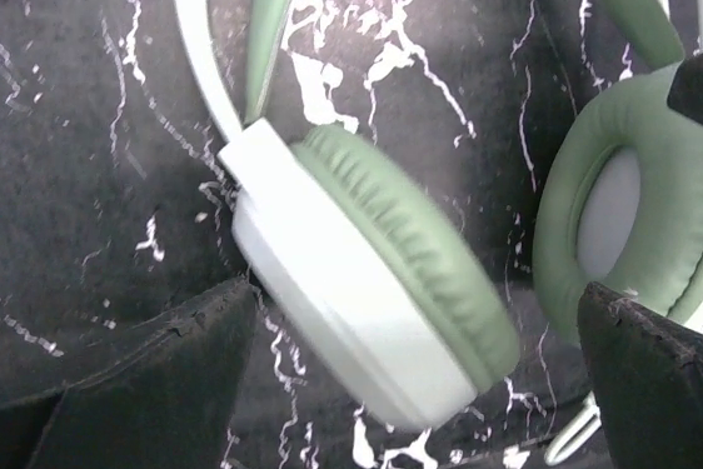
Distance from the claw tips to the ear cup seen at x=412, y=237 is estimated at 1 inch.
